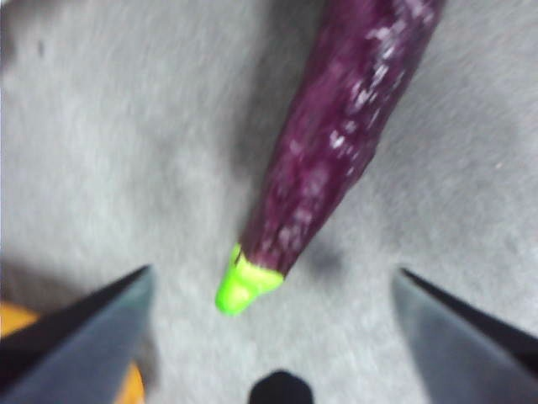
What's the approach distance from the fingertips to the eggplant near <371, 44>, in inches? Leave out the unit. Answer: 0.5
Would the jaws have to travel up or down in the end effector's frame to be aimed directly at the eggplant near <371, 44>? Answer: up
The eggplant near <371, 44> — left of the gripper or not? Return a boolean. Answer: False
